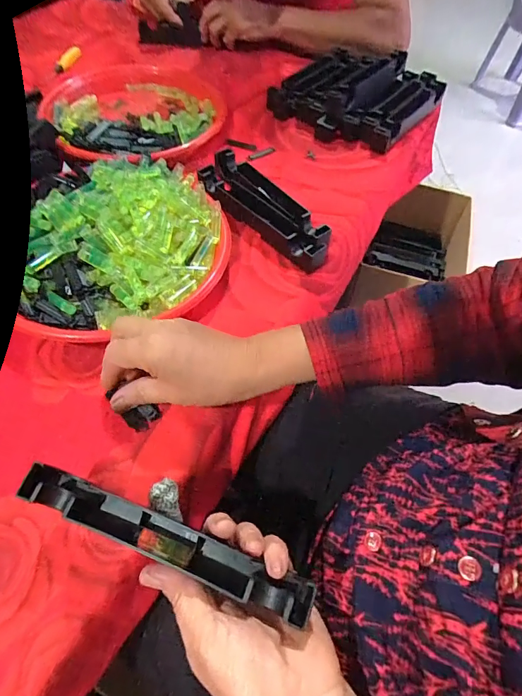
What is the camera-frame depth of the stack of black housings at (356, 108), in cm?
65.3
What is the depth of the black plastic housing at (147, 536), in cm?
27.5
